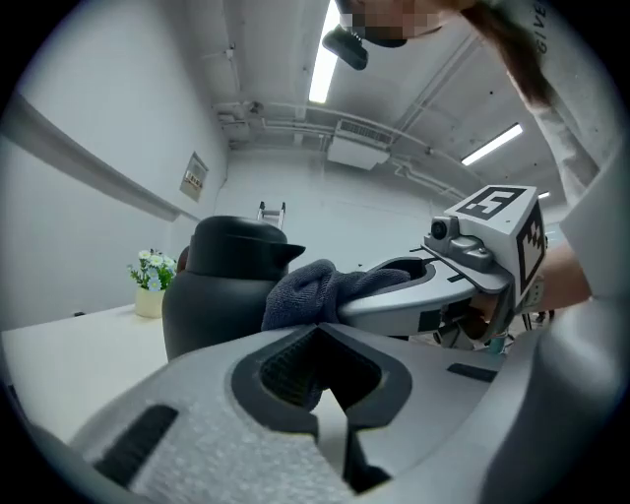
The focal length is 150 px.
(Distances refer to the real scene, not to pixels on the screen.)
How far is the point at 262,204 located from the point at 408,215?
109.38 inches

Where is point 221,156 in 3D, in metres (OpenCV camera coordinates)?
(-1.604, -1.638, 2.053)

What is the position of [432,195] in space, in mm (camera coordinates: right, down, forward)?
(2825, -1344, 2916)

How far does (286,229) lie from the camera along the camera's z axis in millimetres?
2332

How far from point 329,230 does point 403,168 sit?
190.9 cm

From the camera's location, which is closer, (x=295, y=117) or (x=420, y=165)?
(x=295, y=117)

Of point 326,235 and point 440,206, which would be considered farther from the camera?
point 440,206

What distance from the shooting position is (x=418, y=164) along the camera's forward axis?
8.291 feet

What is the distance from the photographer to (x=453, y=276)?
0.083 meters

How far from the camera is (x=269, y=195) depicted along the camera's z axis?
2.358 metres

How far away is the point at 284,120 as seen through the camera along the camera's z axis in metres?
1.917

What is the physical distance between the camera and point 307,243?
235.4 centimetres

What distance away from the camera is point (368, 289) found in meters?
0.106

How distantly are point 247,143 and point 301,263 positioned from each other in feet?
7.977

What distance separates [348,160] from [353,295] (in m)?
2.919

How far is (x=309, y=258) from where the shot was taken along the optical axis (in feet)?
7.642

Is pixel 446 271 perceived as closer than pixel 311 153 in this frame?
Yes
